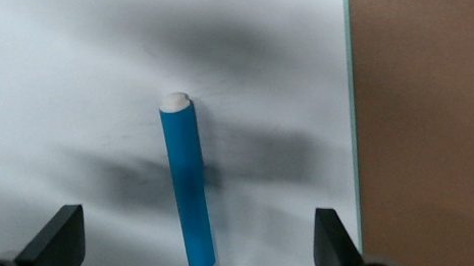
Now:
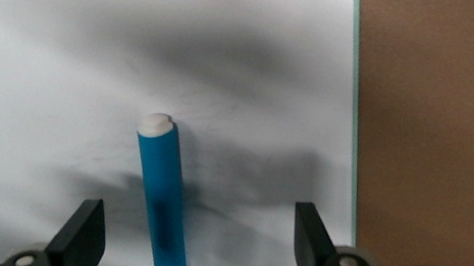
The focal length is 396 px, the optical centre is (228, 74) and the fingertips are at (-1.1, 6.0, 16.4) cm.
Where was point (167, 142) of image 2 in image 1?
[185, 117]
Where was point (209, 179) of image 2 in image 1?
[225, 149]
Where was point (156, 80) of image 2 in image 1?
[172, 63]
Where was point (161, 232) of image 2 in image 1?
[186, 199]
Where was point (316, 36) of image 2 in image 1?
[309, 26]
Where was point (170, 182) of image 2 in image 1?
[191, 153]
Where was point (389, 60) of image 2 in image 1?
[378, 47]
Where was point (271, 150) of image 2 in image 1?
[277, 124]
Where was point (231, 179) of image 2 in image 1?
[245, 149]
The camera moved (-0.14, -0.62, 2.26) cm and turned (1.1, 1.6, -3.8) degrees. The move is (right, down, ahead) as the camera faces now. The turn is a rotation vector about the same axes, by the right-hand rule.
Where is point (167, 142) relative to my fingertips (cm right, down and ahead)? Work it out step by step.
Same point in image 1: (185, 117)
Lens distortion: small
Corrected for the turn = (185, 117) rotated by (-1.1, -1.6, 3.8) degrees = (171, 122)
Parallax in y = 122 − 142 = -20 px
Pixels from centre = 122 − 74 = 48 px
Depth = (focal length × move down − pixels from centre × move ahead) ÷ parallax = (396 × (-0.62) − 48 × 2.26) ÷ (-20) = (-245.52 − 108.48) ÷ (-20) = -354 ÷ (-20) = 17.7 cm
Right of the camera = (x − centre x) × depth ÷ focal length = (167 − 228) × 17.7 ÷ 396 = -2.7 cm
Down from the camera = (y − centre y) × depth ÷ focal length = (142 − 74) × 17.7 ÷ 396 = 3.0 cm
From the fingertips = (right, down, depth) − fingertips = (-2.7, 3.0, 17.7) − (-1.1, 6.0, 16.4) = (-1.6, -3.0, 1.3) cm
Between the fingers? no
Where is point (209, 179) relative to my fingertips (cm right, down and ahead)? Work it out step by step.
Same point in image 1: (225, 149)
Lens distortion: small
Corrected for the turn = (225, 149) rotated by (-1.1, -1.6, 3.8) degrees = (209, 156)
Parallax in y = 156 − 179 = -23 px
Pixels from centre = 156 − 74 = 82 px
Depth = (focal length × move down − pixels from centre × move ahead) ÷ parallax = (396 × (-0.62) − 82 × 2.26) ÷ (-23) = (-245.52 − 185.32) ÷ (-23) = -430.84 ÷ (-23) = 18.7 cm
Right of the camera = (x − centre x) × depth ÷ focal length = (209 − 228) × 18.7 ÷ 396 = -0.9 cm
Down from the camera = (y − centre y) × depth ÷ focal length = (179 − 74) × 18.7 ÷ 396 = 5.0 cm
From the fingertips = (right, down, depth) − fingertips = (-0.9, 5.0, 18.7) − (-1.1, 6.0, 16.4) = (0.2, -1.0, 2.3) cm
Between the fingers? no
